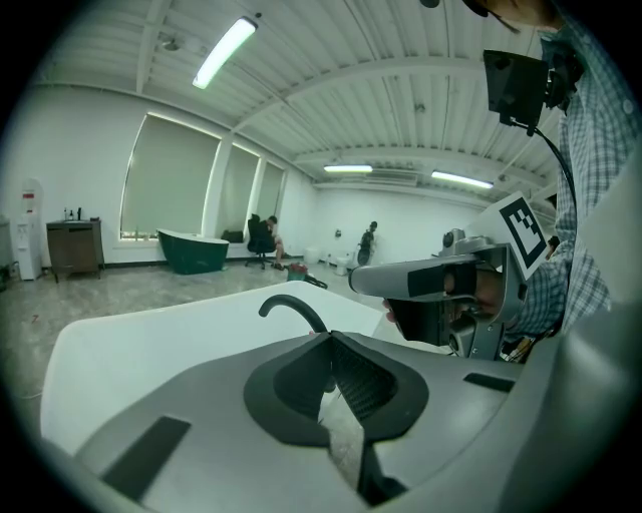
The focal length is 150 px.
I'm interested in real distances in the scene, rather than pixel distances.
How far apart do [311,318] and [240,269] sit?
3185 millimetres

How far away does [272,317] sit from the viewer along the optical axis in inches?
41.42

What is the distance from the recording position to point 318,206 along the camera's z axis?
521.7 cm

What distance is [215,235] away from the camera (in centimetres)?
296.6

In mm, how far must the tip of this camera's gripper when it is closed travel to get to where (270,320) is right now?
1093

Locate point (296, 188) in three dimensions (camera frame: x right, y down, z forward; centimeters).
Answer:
(-89.6, -212.5, 445.3)

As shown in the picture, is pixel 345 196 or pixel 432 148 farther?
pixel 345 196

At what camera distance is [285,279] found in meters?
2.98

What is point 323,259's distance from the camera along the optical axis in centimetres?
516.9

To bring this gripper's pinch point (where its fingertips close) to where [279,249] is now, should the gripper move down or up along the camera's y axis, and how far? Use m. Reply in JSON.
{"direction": "up", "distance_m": 0.214}

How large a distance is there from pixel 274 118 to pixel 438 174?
329.6cm

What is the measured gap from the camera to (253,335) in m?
0.91

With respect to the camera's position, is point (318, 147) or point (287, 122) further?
point (318, 147)

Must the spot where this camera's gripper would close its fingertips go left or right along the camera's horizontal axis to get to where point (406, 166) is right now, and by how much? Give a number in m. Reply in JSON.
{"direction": "right", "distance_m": 1.937}

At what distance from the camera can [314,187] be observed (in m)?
5.09

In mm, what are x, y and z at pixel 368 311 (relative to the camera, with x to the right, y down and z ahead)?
(300, 376, 997)

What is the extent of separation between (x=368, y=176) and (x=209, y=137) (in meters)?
3.92

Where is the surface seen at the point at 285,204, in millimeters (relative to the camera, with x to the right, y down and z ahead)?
(-1174, -1539, 4271)

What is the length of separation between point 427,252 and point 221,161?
5379 mm

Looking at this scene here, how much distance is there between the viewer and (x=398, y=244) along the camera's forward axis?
3.95 metres

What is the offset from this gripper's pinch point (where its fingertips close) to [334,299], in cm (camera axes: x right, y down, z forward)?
(6.4, 27.5, 104.2)

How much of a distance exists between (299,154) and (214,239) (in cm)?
308.0

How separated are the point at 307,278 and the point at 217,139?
345.8cm

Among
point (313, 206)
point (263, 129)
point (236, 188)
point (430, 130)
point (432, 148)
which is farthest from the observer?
point (313, 206)

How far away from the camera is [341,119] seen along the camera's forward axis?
212.5 centimetres

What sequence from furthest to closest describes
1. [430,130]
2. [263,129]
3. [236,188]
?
[236,188], [263,129], [430,130]

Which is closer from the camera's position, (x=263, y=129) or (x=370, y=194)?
(x=263, y=129)
